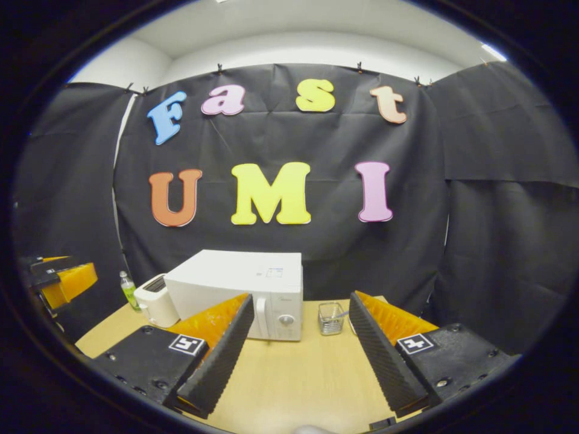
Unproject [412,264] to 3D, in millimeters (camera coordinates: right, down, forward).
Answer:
(634, 272, 818)

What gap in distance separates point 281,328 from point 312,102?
1059 millimetres

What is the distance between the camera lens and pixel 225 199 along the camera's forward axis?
822mm

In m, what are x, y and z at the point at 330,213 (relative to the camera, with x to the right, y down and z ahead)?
(0.177, -0.020, 0.824)

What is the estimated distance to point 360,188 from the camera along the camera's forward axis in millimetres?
801

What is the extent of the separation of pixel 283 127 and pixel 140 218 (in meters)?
0.876

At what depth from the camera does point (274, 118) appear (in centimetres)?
79.5

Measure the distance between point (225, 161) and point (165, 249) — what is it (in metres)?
0.573

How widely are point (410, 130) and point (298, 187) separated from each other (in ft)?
2.207

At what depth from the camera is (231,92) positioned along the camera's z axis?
77.5cm

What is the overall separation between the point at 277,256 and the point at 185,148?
68.8 centimetres

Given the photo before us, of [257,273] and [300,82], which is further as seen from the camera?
[300,82]

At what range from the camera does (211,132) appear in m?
0.781

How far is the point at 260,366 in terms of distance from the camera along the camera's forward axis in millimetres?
382

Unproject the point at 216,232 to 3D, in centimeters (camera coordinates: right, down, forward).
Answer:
(-32.6, 7.6, 81.1)

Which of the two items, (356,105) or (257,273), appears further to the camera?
(356,105)

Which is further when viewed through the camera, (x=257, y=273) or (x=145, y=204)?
(x=145, y=204)

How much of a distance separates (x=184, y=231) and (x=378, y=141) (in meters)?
1.027

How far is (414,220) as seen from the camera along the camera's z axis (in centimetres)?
79.8

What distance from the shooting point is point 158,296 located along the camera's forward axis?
0.456 meters

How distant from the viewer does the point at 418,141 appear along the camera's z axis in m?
0.755
